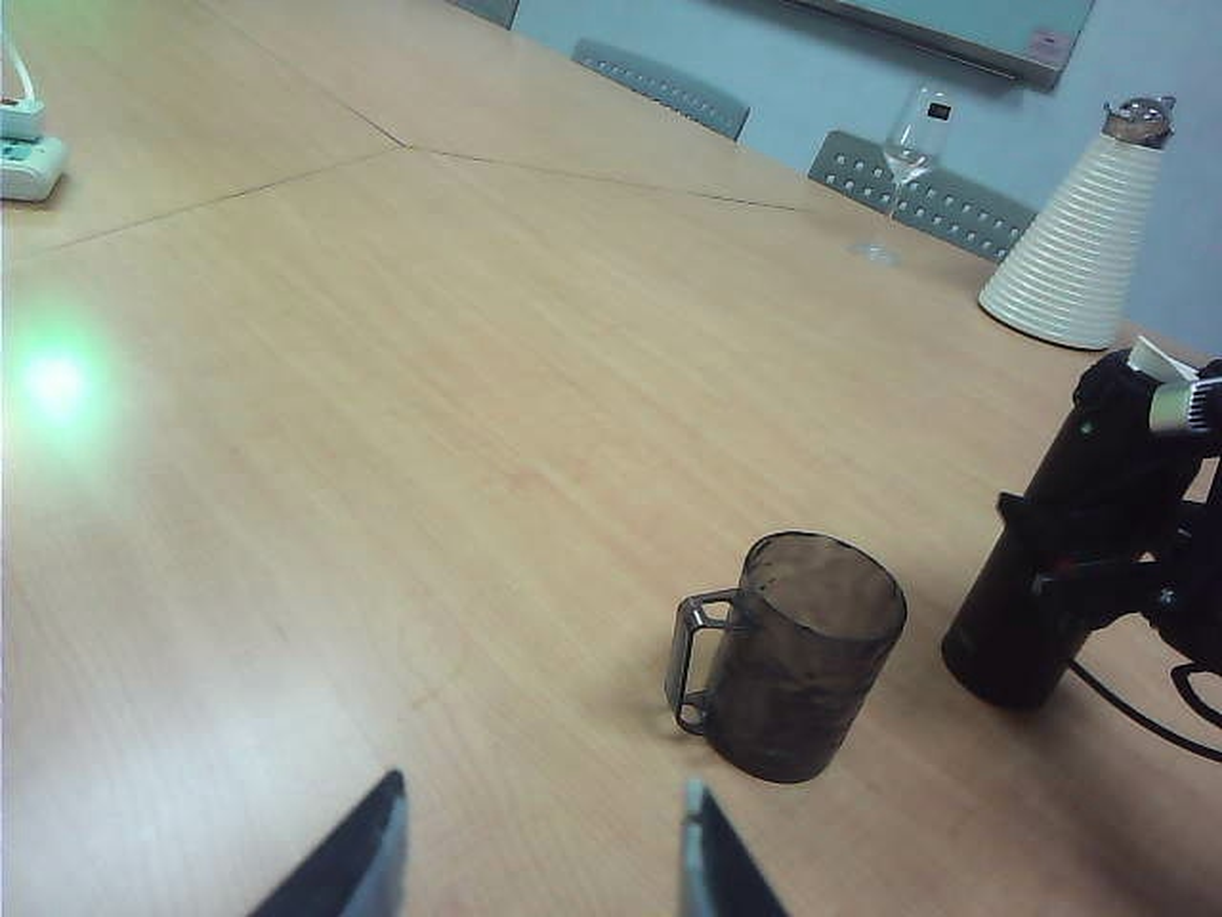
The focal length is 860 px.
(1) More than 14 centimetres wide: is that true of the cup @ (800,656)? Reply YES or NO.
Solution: NO
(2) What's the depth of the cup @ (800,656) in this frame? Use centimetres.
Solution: 37.3
